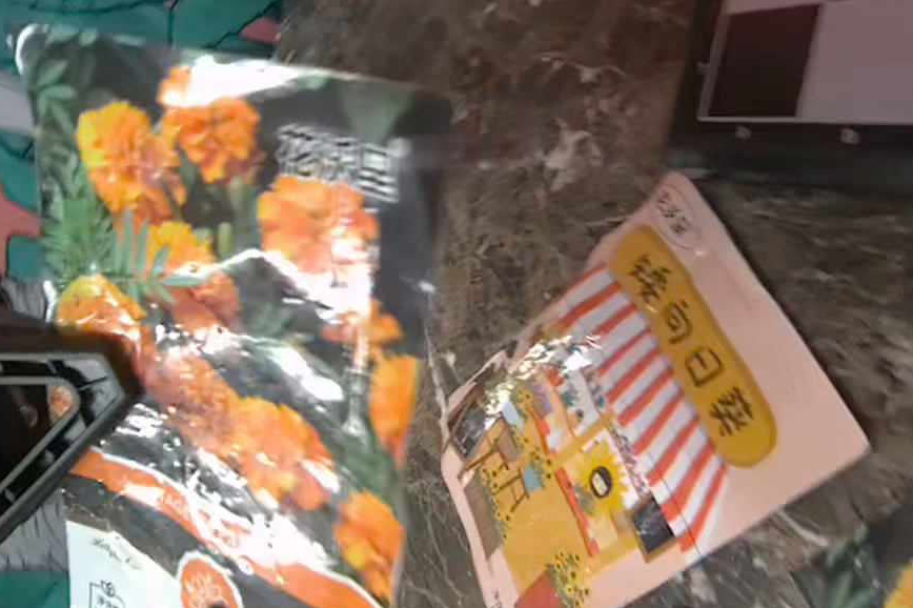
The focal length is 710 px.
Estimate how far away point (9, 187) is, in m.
0.588
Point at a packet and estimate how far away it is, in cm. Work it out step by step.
Pixel: (655, 417)
Edge pixels: (534, 321), (692, 563)
Apparent size = √((692 − 534)² + (563 − 321)²) = 289 px
Actual size ≈ 10.7 cm
Depth = focal length × actual size / apparent size = 710 × 10.7 / 289 = 26.3 cm
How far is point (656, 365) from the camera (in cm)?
25.9
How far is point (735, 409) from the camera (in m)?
0.233
